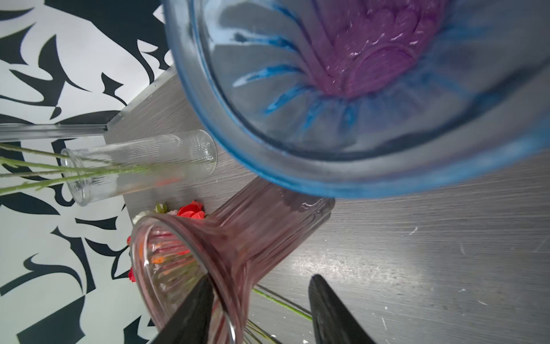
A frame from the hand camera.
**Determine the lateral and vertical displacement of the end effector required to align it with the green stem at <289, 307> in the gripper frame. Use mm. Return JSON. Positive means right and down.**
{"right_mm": 52, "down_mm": 276}

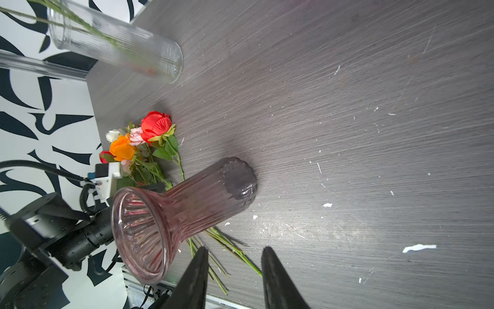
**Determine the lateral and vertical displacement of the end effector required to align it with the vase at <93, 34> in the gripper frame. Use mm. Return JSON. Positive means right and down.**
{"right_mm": -223, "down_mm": -126}

